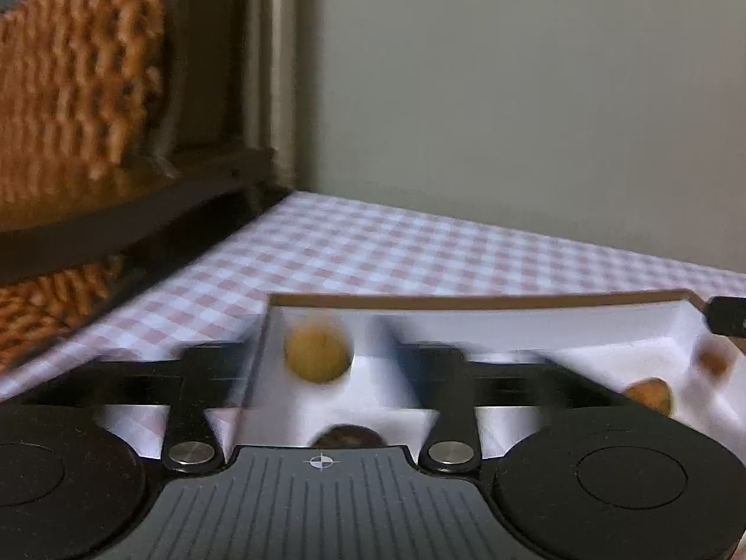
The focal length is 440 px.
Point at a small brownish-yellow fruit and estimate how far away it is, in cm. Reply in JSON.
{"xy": [316, 347], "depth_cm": 13.8}
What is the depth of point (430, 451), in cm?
6.2
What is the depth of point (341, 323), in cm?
26.8
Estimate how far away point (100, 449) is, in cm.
5.6
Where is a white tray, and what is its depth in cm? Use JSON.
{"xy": [616, 340], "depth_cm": 27.1}
